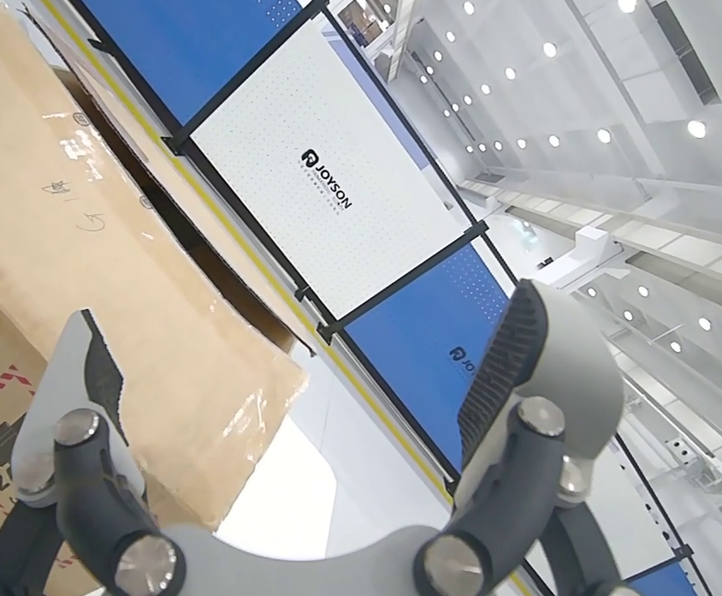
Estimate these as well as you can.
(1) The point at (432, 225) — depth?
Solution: From the viewpoint of this photo, the point at (432, 225) is 242 cm away.
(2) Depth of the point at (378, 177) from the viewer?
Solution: The point at (378, 177) lies at roughly 235 cm from the camera.
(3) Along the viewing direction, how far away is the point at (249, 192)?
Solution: From the viewpoint of this photo, the point at (249, 192) is 240 cm away.
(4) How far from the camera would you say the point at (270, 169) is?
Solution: From where the picture was taken, the point at (270, 169) is about 235 cm away.
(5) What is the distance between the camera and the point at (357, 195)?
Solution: Measured from the camera, the point at (357, 195) is 238 cm away.
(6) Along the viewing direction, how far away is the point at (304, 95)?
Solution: The point at (304, 95) lies at roughly 221 cm from the camera.
